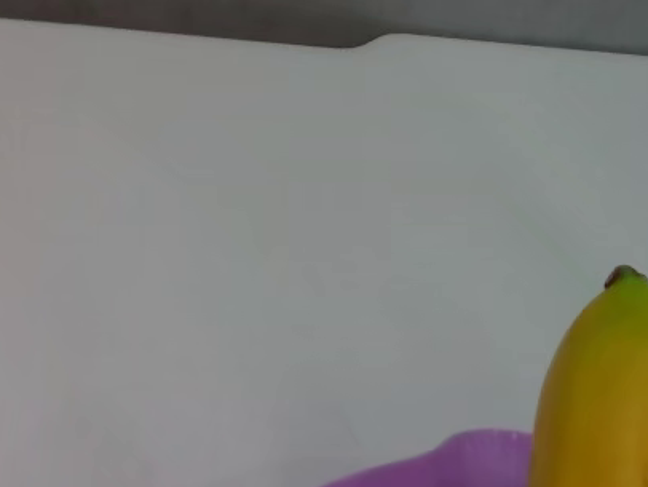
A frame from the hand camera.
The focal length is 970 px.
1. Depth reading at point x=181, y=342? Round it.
37 centimetres
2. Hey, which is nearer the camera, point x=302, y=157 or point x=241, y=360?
point x=241, y=360
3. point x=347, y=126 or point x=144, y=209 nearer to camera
point x=144, y=209
